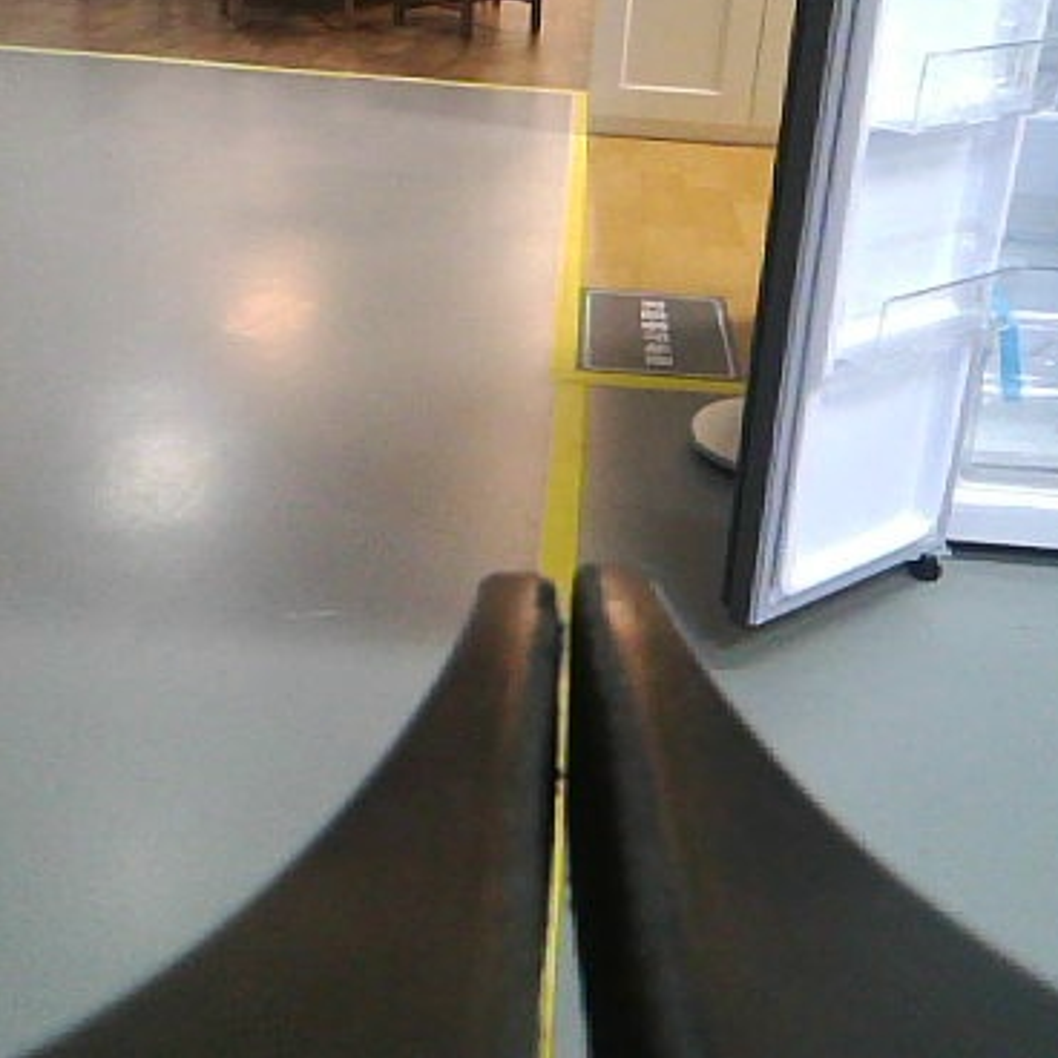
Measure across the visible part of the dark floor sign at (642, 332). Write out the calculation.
True size ~ 28.4 cm
Opposite edges: (581, 328), (730, 339)
Size in pixels = sqrt((730 - 581)**2 + (339 - 328)**2) = 149 px
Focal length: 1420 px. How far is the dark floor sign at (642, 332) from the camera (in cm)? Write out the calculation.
Distance from the camera = focal length * true size / size in pixels = 1420 * 28.4 / 149 = 270.7 cm
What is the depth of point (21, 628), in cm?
169.4
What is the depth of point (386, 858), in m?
0.08
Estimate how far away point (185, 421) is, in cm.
223.7
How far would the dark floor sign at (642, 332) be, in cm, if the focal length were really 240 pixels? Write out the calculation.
Distance from the camera = focal length * true size / size in pixels = 240 * 28.4 / 149 = 45.7 cm
